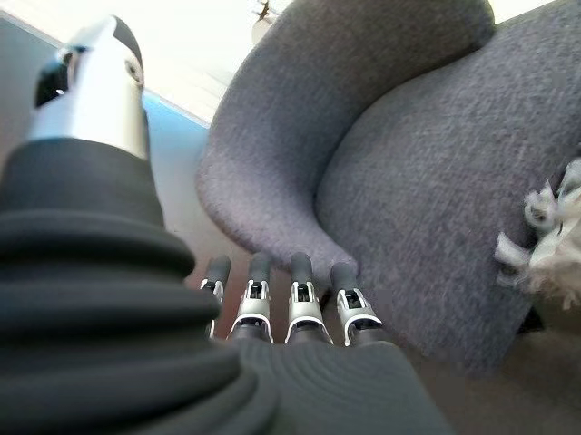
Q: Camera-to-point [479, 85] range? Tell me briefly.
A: I'd estimate 0.496 metres.
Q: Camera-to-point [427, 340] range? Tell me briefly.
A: Depth: 0.388 metres.
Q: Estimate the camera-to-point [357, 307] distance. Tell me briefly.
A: About 0.108 metres from the camera.
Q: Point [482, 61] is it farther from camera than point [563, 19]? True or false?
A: true
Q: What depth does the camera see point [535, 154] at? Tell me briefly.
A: Its depth is about 0.383 metres.
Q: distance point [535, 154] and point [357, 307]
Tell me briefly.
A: It's about 0.431 metres.
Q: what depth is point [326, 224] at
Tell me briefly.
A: That's 0.726 metres.
